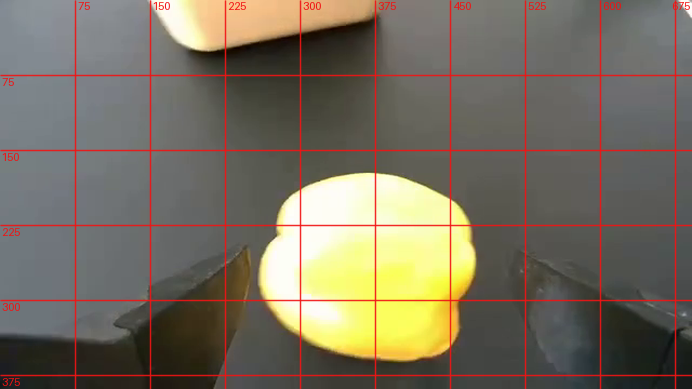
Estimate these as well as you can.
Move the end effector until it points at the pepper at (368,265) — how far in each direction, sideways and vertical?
left: 0.004 meters, down: 0.003 meters

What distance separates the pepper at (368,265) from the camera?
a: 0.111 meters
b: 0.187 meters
a

